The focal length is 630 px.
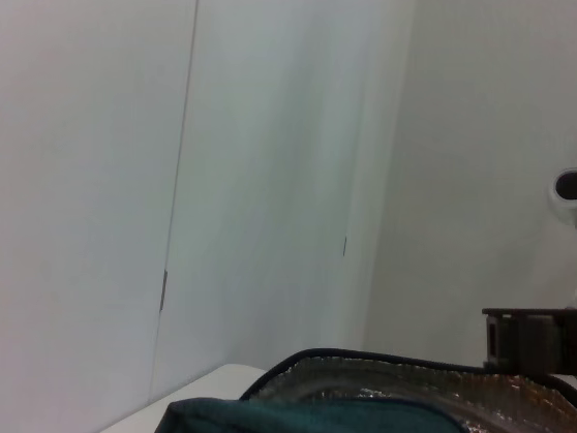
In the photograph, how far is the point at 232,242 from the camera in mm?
733

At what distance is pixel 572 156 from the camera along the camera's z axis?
1.209 m

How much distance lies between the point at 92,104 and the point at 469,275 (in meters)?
0.964

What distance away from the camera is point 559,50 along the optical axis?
3.970 feet

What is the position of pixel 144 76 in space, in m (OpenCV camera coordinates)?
(-0.122, -0.119, 0.532)

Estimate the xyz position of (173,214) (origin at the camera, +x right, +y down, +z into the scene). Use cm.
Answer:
(-11.2, -0.2, 60.9)

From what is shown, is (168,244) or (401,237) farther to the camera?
(401,237)

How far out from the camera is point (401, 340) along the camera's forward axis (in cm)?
132.0

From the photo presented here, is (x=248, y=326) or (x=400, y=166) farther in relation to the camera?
(x=400, y=166)

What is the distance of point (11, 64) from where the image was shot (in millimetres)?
404

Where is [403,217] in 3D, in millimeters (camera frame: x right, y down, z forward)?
(239, 2, 1317)

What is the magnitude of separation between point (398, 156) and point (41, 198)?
96.5 cm

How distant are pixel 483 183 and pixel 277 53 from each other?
654mm

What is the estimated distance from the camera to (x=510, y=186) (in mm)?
1245

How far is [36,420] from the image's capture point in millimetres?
486

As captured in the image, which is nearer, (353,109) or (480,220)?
(353,109)

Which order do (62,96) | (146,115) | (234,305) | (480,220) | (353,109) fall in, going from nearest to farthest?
(62,96) → (146,115) → (234,305) → (353,109) → (480,220)

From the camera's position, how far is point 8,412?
1.499 feet

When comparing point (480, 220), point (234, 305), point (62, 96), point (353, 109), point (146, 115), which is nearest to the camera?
point (62, 96)

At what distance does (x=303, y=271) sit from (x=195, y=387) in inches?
12.14

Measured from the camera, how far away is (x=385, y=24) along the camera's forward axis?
113.5 cm

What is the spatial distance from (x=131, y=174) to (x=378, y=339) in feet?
2.993

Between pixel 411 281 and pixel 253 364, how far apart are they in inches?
21.90
